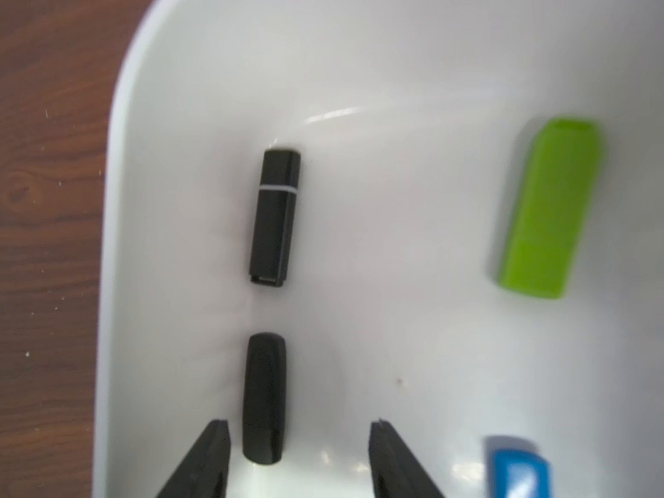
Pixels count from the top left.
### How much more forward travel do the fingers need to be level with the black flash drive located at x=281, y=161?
The black flash drive located at x=281, y=161 is 6.7 cm ahead.

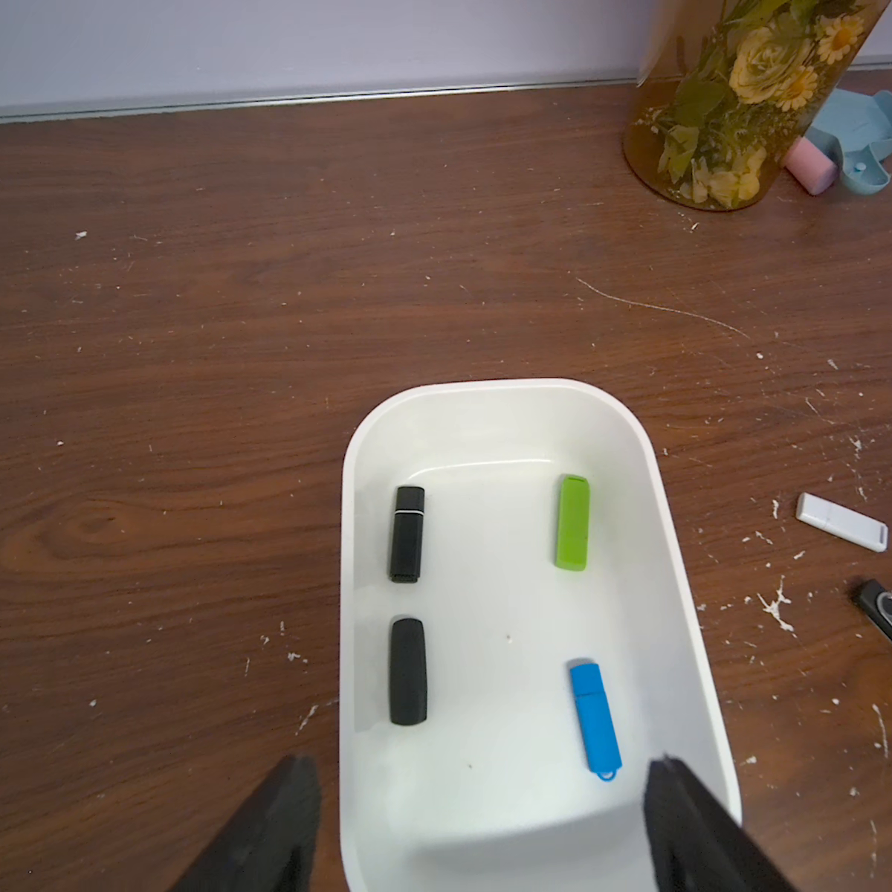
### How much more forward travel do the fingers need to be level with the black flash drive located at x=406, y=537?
The black flash drive located at x=406, y=537 is 18.8 cm ahead.

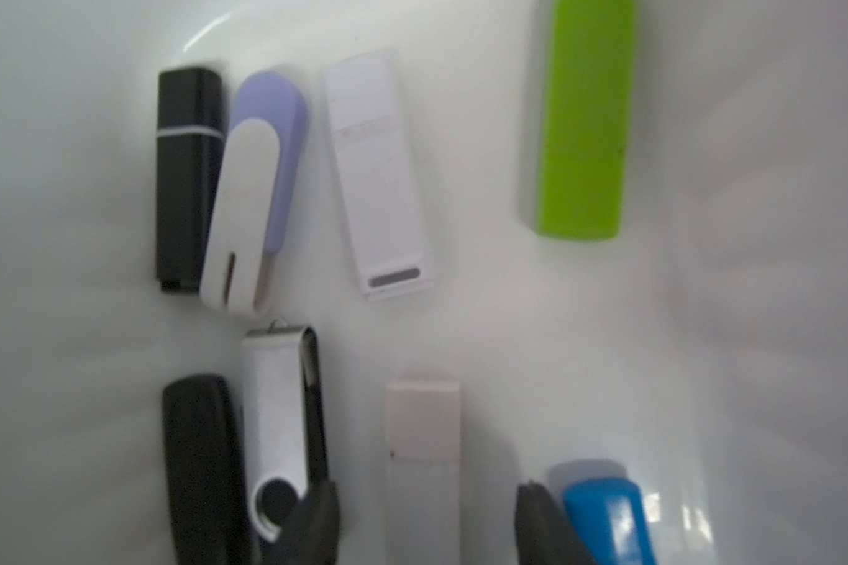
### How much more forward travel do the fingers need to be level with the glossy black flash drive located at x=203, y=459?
The glossy black flash drive located at x=203, y=459 is 1.1 cm ahead.

